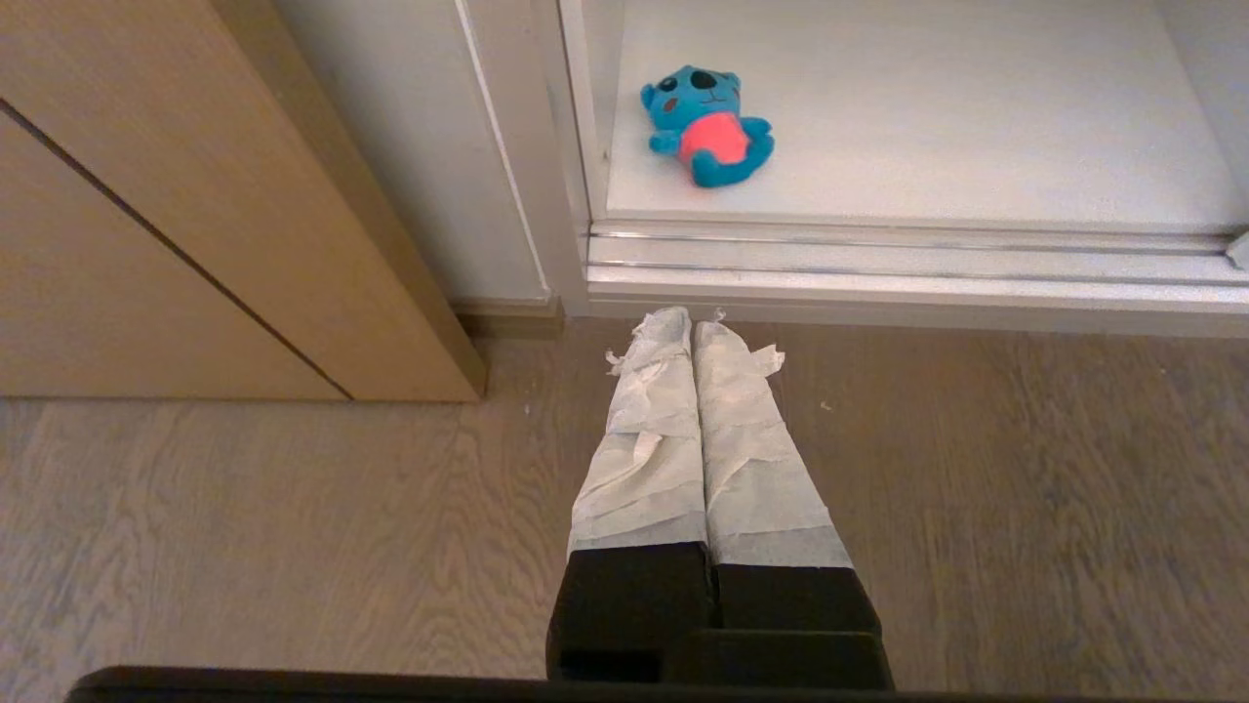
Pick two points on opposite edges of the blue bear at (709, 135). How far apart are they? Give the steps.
Actual span ≈ 15.1 cm
Opposite edges: (669, 75), (740, 181)
Apparent span = √((740 - 669)² + (181 - 75)²) = 128 px
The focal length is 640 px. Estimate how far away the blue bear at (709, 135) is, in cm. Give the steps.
Distance from the camera = focal length · actual span / apparent span = 640 · 15.1 / 128 = 75.5 cm
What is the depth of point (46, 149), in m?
0.37
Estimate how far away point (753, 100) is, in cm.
81.7
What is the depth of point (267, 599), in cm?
65.8
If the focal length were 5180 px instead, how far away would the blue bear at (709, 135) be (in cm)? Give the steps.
Distance from the camera = focal length · actual span / apparent span = 5180 · 15.1 / 128 = 611.1 cm
